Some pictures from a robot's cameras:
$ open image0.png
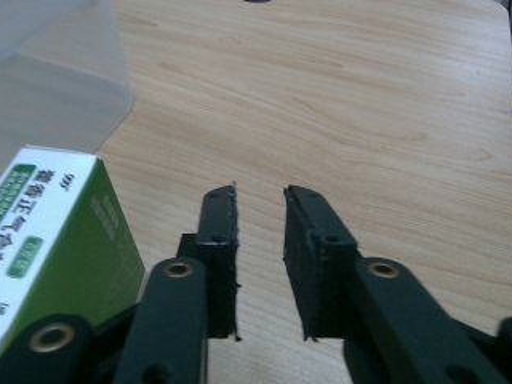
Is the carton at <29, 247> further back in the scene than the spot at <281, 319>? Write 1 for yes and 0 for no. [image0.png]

0

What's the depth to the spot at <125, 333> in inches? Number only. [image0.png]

2.5

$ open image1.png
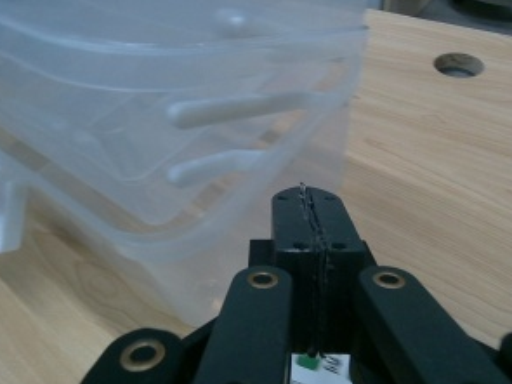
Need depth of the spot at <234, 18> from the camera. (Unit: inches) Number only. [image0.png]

13.3

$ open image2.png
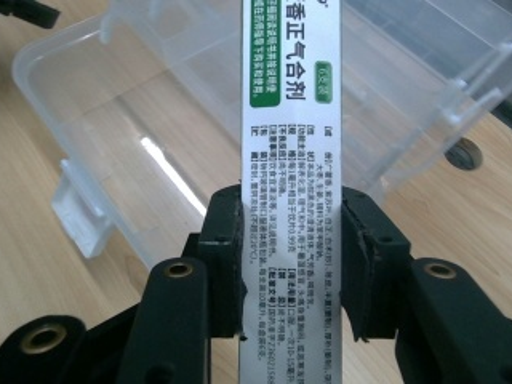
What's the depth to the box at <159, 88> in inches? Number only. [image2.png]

17.4

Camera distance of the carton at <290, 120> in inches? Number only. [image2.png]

3.8

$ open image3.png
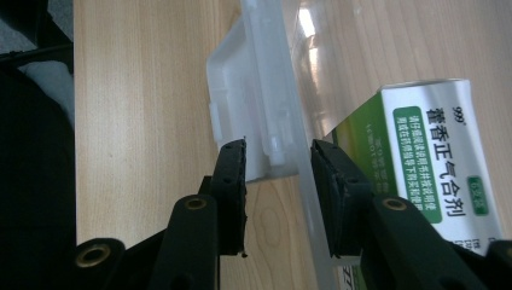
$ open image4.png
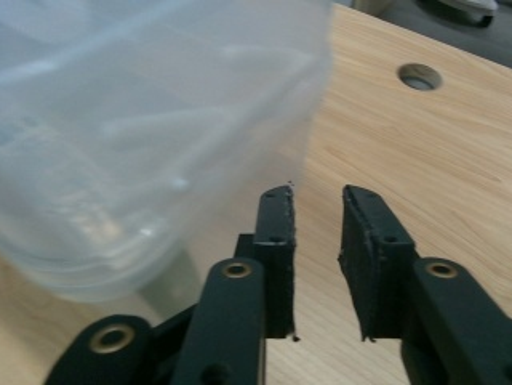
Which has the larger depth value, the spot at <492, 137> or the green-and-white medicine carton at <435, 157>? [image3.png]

spot at <492, 137>

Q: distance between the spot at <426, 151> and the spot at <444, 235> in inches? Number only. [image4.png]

3.4

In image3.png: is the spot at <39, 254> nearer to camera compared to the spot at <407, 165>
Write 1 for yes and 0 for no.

0

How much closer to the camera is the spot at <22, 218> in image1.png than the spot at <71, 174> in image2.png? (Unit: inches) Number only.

1.7

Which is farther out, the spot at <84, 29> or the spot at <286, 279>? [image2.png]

spot at <84, 29>

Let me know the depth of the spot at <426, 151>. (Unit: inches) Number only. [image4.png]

11.9

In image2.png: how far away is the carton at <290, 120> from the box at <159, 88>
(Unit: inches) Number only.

15.2

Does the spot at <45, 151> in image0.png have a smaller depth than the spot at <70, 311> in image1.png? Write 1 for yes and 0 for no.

1

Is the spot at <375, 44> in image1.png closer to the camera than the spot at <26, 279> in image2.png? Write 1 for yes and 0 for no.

0

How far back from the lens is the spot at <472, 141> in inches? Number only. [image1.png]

12.2

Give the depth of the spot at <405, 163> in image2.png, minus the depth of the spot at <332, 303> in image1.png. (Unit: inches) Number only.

12.9

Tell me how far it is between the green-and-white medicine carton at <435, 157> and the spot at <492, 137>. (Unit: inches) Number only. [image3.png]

5.5

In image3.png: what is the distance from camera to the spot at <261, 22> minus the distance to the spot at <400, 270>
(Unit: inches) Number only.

1.6

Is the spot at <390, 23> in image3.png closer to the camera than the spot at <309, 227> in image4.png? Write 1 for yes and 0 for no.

1

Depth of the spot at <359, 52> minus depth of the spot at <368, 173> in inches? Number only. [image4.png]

4.2

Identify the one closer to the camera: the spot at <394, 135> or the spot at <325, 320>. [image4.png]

spot at <325, 320>

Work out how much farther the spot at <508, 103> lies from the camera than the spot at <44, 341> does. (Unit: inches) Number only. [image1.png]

3.8

